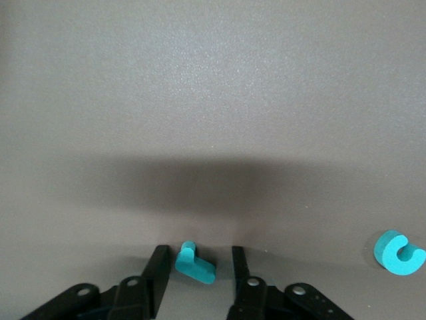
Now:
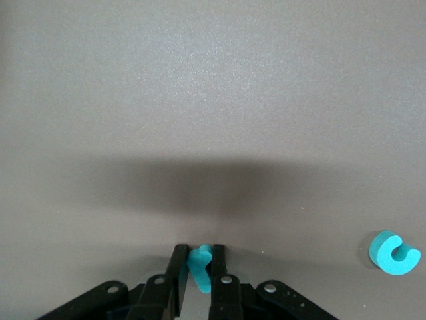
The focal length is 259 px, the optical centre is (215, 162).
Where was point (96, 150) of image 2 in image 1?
[98, 147]
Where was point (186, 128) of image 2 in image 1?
[190, 125]
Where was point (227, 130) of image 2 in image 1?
[231, 127]
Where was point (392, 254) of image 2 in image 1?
[397, 254]
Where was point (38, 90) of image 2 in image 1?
[40, 86]
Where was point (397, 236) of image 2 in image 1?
[402, 235]
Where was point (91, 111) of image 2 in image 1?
[93, 107]
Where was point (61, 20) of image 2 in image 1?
[63, 15]
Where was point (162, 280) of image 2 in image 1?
on the gripper
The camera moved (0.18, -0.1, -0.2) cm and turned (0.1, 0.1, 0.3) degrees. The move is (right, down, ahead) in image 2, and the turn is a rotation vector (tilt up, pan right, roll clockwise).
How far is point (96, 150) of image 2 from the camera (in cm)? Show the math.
Same point in image 1: (98, 147)
Lens distortion: small
Without the rotation = (98, 147) rotated by (-0.1, -0.1, -0.3) degrees = (97, 148)
Shift in y = 148 − 150 = -2 px, too small to triangulate
Estimated depth ≈ 14.7 cm
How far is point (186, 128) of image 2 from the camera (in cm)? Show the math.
Same point in image 1: (190, 125)
Lens distortion: small
Without the rotation = (190, 125) rotated by (-0.1, -0.1, -0.3) degrees = (189, 126)
Shift in x = 189 − 186 = 3 px, too small to triangulate
Estimated depth ≈ 14.5 cm
